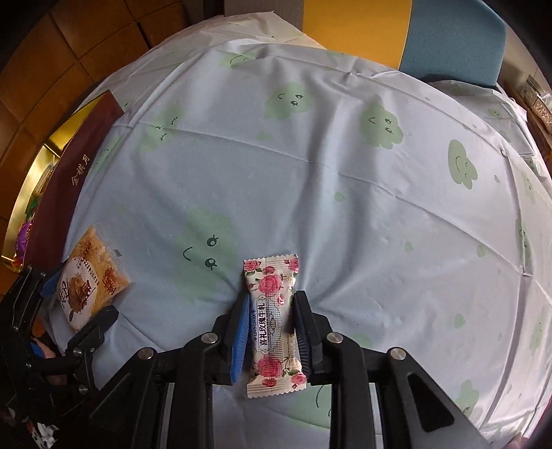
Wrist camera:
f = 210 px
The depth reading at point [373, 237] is 125 mm.
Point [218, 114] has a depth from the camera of 173 mm.
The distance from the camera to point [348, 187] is 138 mm.
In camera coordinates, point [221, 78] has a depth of 196 mm.
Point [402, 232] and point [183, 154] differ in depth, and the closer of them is point [402, 232].
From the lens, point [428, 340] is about 99 mm away.
